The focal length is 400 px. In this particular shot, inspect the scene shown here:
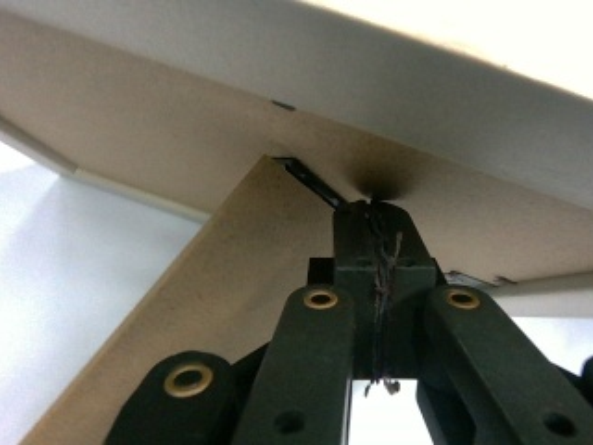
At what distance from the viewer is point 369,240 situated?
0.292ft

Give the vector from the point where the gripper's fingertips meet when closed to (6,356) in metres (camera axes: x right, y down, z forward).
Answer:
(-0.151, 0.054, 0.082)

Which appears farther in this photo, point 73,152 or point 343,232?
point 73,152

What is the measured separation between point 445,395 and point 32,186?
0.256m

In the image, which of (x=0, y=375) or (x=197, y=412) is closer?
(x=197, y=412)

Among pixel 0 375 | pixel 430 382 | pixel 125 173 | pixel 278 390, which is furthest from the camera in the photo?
pixel 125 173

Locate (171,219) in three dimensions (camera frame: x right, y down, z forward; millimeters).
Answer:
(-72, -2, 242)

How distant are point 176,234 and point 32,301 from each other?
0.075 metres

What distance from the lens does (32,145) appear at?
215 mm

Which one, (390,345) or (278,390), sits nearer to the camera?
(278,390)

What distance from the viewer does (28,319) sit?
20.4 centimetres

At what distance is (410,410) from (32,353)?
0.595 feet

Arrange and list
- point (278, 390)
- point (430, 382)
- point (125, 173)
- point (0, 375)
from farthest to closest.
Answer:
point (125, 173)
point (0, 375)
point (430, 382)
point (278, 390)

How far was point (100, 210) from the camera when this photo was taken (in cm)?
24.0

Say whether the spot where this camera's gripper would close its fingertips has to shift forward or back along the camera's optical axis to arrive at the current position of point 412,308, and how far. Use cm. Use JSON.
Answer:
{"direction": "back", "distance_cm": 3.5}

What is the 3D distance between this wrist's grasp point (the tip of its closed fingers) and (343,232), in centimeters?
2.1

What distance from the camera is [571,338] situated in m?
0.224

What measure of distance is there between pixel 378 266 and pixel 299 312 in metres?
0.022

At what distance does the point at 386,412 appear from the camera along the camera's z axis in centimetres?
19.4

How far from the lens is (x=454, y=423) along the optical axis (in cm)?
6.4

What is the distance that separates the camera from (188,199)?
22.9 cm

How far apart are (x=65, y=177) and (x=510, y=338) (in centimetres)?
26.0

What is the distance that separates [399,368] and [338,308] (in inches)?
0.89

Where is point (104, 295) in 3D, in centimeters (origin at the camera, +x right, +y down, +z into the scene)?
(-9.7, 3.7, 21.4)

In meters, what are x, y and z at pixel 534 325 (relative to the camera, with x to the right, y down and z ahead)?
(0.141, 0.061, 0.225)

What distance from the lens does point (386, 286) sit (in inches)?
3.10

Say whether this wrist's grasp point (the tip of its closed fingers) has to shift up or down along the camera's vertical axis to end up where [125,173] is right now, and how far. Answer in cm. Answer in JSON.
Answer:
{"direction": "up", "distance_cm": 3.4}
